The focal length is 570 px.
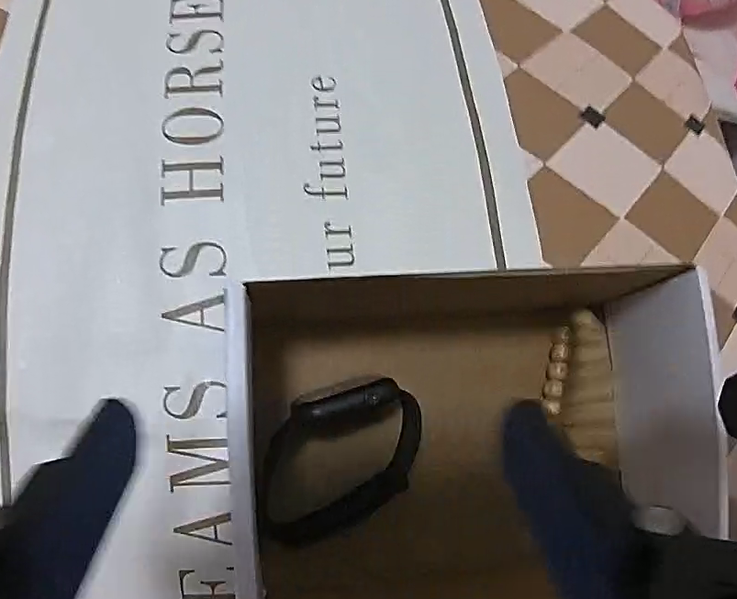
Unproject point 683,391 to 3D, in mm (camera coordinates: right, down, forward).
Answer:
(131, 40, 206)

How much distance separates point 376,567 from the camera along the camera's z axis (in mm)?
218

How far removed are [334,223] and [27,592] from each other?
202 millimetres

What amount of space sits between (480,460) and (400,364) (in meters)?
0.055

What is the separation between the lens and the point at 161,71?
0.245 metres

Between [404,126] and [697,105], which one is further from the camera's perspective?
[697,105]

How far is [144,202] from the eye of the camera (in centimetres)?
23.1

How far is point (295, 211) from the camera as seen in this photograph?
24.4 centimetres

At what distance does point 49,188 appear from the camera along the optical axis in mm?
223

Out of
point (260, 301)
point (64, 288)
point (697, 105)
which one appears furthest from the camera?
point (697, 105)

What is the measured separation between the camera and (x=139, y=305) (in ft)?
0.729

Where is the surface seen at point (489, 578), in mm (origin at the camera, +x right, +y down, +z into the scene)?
(52, 117, 212)

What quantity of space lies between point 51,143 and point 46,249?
53 millimetres

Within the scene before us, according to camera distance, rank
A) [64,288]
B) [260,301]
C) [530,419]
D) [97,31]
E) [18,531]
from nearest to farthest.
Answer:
[18,531] → [530,419] → [260,301] → [64,288] → [97,31]

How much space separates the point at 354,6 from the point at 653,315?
216 mm

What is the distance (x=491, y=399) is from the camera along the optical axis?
24.1 cm

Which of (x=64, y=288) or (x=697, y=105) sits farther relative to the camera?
(x=697, y=105)

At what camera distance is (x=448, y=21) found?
0.928 ft

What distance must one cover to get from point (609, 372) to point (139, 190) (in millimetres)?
235

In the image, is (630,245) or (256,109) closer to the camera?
(256,109)

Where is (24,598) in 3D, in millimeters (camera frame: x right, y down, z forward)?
(-48, 44, 61)

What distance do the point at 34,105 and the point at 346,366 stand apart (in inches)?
7.71

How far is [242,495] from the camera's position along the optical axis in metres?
0.149
